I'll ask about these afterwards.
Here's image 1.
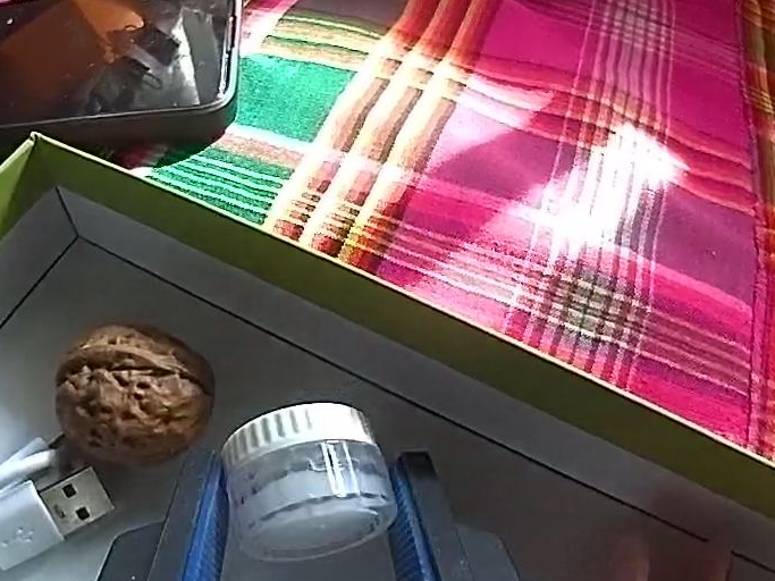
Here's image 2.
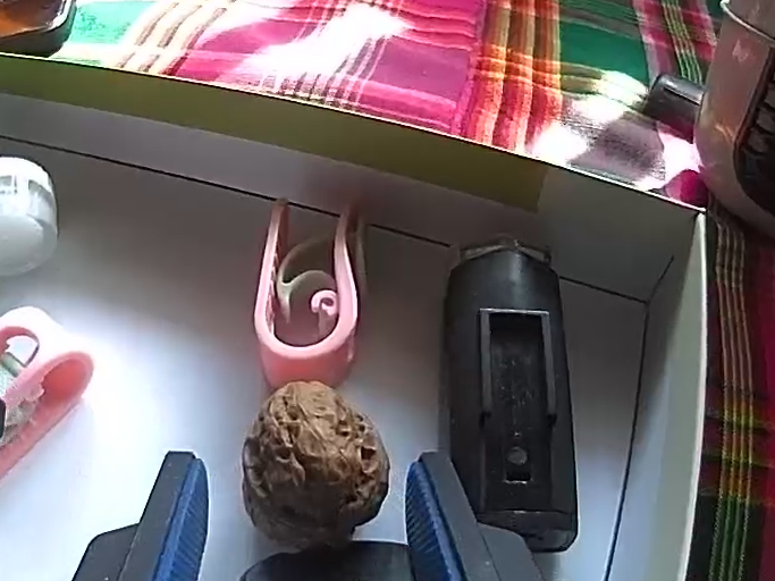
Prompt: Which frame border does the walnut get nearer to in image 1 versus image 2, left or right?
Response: left

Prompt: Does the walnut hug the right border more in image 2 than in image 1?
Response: yes

